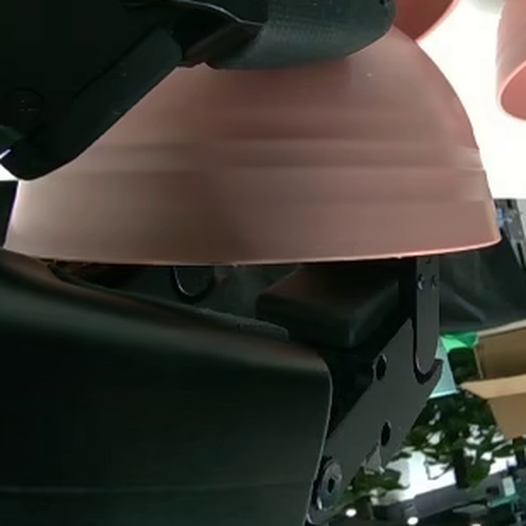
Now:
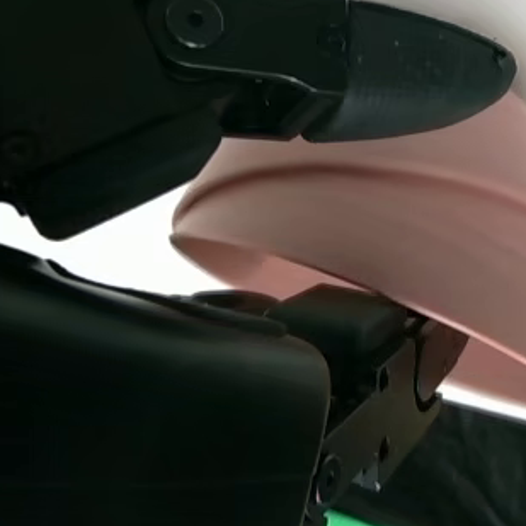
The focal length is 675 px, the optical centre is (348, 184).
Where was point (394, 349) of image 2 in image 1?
on the gripper
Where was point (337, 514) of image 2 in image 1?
hidden
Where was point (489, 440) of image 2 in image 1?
hidden
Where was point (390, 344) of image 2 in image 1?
on the gripper
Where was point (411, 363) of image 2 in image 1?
on the gripper
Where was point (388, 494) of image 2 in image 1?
hidden
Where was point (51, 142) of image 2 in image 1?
on the gripper
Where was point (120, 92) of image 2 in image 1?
on the gripper
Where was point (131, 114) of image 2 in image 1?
on the gripper
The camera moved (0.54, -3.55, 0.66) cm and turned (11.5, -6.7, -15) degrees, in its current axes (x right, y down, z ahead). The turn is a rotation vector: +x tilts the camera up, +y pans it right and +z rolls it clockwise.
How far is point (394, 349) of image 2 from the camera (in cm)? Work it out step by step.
Match in image 1: it moves with the camera, so can't triangulate
Depth ≈ 11.8 cm
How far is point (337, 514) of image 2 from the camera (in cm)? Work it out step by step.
Match in image 1: hidden, so can't triangulate
Depth ≈ 81.3 cm
